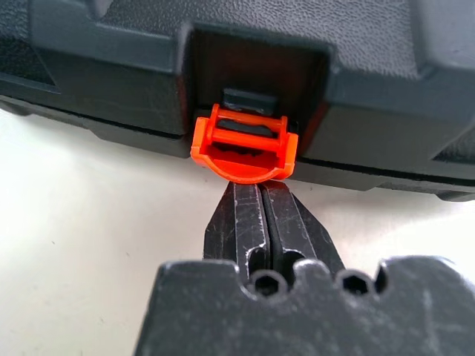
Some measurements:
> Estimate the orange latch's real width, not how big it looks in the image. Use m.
~0.026 metres
